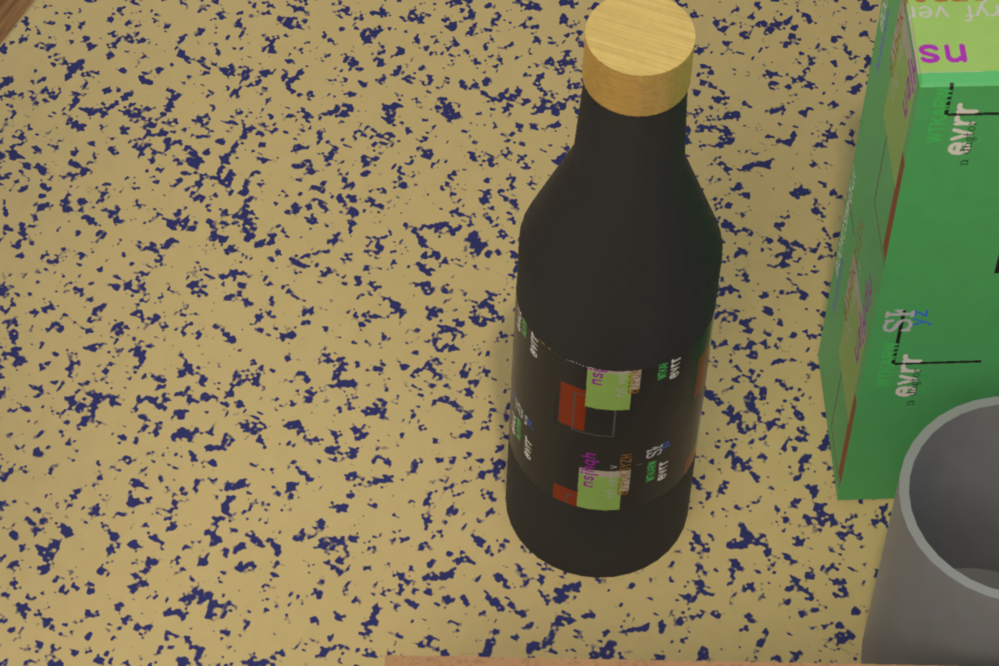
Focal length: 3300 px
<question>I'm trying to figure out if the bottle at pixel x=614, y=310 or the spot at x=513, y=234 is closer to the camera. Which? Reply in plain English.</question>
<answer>Between the bottle at pixel x=614, y=310 and the spot at x=513, y=234, the one closer to the camera is the bottle at pixel x=614, y=310.</answer>
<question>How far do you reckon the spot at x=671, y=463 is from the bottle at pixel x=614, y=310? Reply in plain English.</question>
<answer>The actual distance between the spot at x=671, y=463 and the bottle at pixel x=614, y=310 is close to 9.0 centimeters.</answer>
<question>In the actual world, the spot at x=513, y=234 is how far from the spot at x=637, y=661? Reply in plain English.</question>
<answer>From the spot at x=513, y=234 to the spot at x=637, y=661 it is 22.9 centimeters.</answer>
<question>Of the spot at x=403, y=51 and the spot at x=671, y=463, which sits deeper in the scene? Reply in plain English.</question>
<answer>Comparing the spot at x=671, y=463 and the spot at x=403, y=51, the more distant object is the spot at x=403, y=51.</answer>
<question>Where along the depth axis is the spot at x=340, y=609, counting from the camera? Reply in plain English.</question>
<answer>The spot at x=340, y=609 is at a depth of 105.3 centimeters.</answer>
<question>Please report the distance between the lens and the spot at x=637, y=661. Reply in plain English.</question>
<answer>The spot at x=637, y=661 is at a depth of 95.8 centimeters.</answer>
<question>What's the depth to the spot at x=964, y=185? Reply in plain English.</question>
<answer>From where the picture was taken, the spot at x=964, y=185 is about 95.0 centimeters away.</answer>
